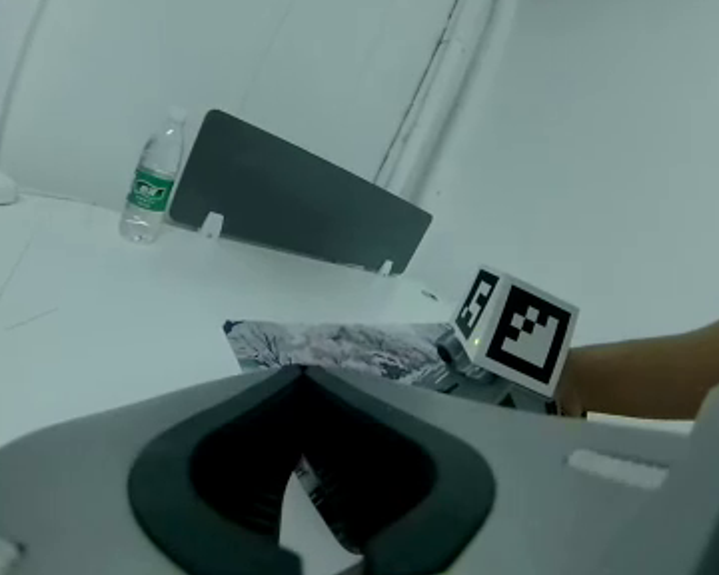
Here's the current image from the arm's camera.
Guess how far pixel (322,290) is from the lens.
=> 25.7 inches.
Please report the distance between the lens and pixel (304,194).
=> 25.9 inches.
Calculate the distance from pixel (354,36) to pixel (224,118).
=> 18.3 inches.
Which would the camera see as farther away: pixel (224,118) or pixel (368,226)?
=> Pixel (368,226).
